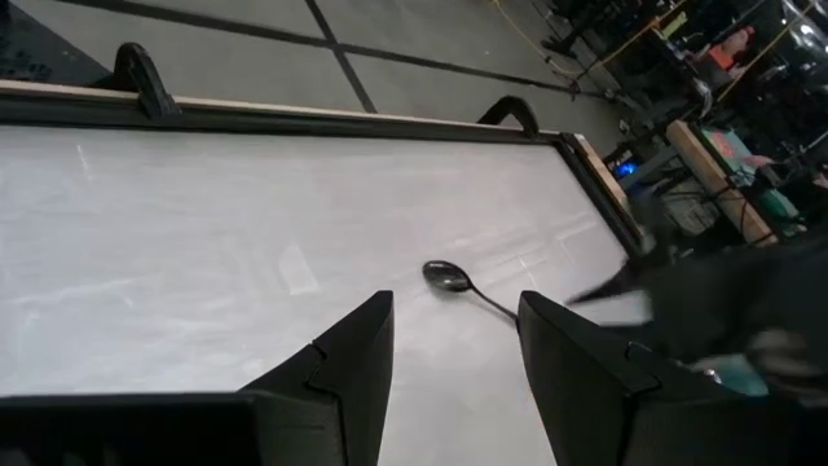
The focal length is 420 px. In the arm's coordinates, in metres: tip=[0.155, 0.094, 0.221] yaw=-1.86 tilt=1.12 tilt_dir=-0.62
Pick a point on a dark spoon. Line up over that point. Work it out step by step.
Dark spoon: at (445, 275)
Spot straight below the gripper: (227, 456)
Offset right in the picture ≈ 0.176 m
Offset up in the picture ≈ 0.197 m
Picture right, in the arm's axes = (cos(yaw), sin(yaw)) = (cos(-1.86), sin(-1.86)) = (-0.285, -0.958)
Picture up, in the arm's axes = (-sin(yaw), cos(yaw)) = (0.958, -0.285)
Move = offset right · picture right + offset up · picture up = 0.176 · (-0.285, -0.958) + 0.197 · (0.958, -0.285) = (0.139, -0.225) m
New position = tip + move = (0.155, 0.094) + (0.139, -0.225) = (0.294, -0.131) m
Distance to move = √(0.139² + (-0.225)²) = 0.264 m
Lined up already (within 0.02 m)? 0.264 ≥ 0.02, so no
